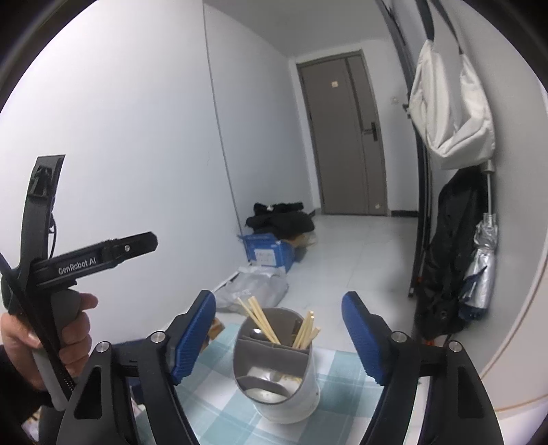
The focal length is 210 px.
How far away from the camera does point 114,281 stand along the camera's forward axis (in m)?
0.733

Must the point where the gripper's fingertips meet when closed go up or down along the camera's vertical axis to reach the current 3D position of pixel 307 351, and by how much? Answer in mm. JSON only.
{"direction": "down", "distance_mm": 103}

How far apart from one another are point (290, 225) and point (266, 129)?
3.130 feet

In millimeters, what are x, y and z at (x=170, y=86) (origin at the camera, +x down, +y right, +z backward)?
(-864, -625, -849)

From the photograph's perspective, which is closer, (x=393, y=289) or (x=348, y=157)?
(x=393, y=289)

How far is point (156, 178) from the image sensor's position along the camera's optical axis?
35.54 inches

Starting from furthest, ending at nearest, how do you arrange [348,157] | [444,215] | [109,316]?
[348,157] → [109,316] → [444,215]

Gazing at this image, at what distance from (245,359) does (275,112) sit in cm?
206.8

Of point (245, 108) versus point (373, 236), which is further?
point (373, 236)

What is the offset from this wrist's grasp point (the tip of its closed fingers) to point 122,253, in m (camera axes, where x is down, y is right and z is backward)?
(-0.025, -0.124, -0.002)

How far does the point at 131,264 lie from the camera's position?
81.0 cm

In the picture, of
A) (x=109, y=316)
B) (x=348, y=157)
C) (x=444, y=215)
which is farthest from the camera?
(x=348, y=157)

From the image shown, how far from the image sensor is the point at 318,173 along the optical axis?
8.166 feet

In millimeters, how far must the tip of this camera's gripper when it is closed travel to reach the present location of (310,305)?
1076

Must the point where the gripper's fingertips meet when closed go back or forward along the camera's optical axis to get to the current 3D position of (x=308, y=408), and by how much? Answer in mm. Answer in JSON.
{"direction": "forward", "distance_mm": 121}

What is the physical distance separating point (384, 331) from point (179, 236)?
3.735 ft

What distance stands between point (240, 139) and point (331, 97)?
138.7cm

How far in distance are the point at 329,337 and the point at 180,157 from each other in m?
1.200

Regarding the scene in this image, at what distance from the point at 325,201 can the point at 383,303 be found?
1.814 meters

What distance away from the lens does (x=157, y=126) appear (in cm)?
84.9

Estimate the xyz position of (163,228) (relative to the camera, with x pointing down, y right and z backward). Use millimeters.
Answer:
(-46, -595, -967)

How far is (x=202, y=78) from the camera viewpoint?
3.370ft

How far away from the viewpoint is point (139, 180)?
821 mm

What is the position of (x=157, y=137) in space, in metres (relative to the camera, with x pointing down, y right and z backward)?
(-0.517, -0.633, -0.865)

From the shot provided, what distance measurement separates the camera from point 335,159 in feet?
7.609

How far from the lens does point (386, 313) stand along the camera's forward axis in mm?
940

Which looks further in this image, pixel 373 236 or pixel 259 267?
pixel 373 236
